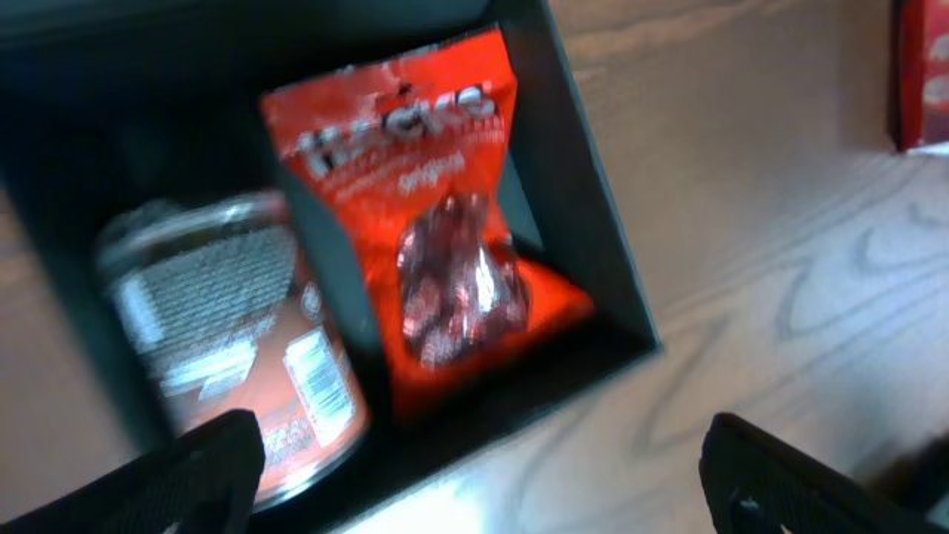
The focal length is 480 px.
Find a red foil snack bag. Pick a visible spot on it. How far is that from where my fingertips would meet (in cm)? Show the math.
Where the fingertips would meet: at (472, 437), depth ≈ 9.5 cm
Red foil snack bag: at (390, 131), depth ≈ 20.4 cm
Forward = object depth - fingertip depth = 20.4 - 9.5 = 10.9 cm
Right of the fingertips ≈ -3.6 cm
Down from the fingertips ≈ -9.1 cm
Straight-line distance = sqrt(forward^2 + right^2 + down^2) = sqrt(10.9^2 + (-3.6)^2 + (-9.1)^2) = 14.6 cm
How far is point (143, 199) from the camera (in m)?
0.21
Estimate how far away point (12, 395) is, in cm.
19.8
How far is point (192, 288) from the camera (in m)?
0.16
